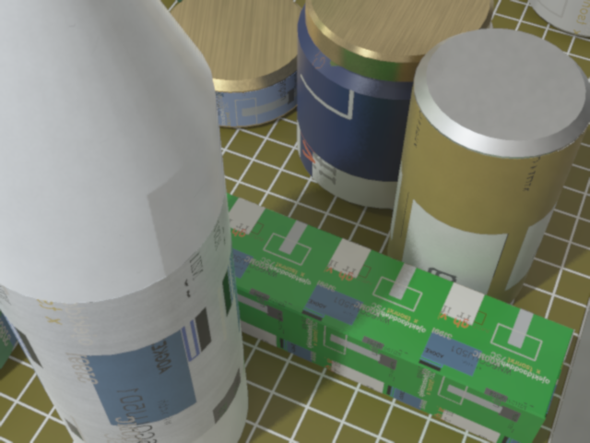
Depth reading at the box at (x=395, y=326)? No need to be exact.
0.35 m

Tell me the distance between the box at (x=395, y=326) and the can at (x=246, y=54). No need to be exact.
0.18 m

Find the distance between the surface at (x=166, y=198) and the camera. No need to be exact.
0.21 m

